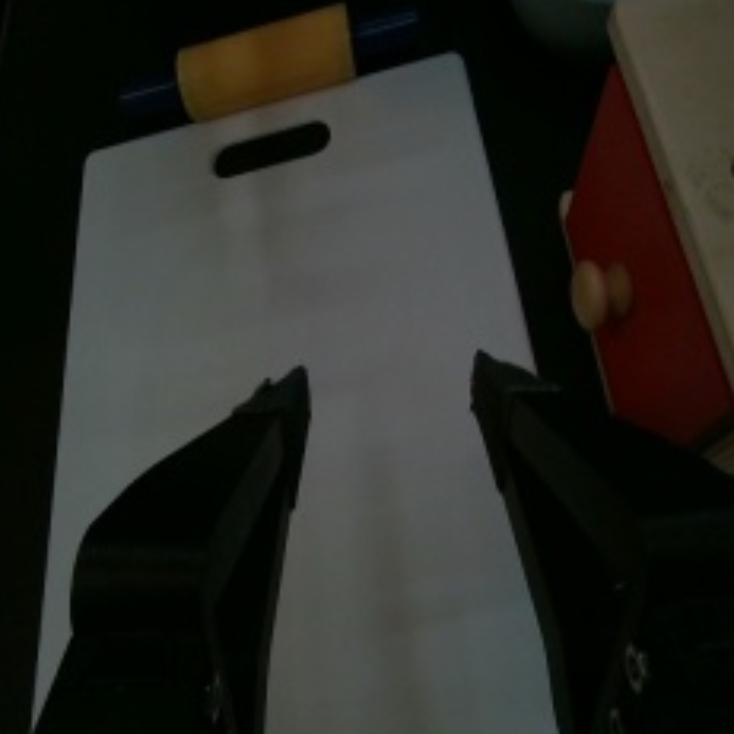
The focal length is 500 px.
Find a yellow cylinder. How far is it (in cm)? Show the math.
Pixel: (306, 52)
Endpoints: (183, 88), (348, 41)
Size in the image = √((348 - 183)² + (88 - 41)²) = 172 px
Real size ≈ 10.6 cm
Depth = focal length × real size / size in the image = 500 × 10.6 / 172 = 30.8 cm
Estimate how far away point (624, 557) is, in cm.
7.6
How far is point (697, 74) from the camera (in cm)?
17.7
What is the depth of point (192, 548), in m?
0.072
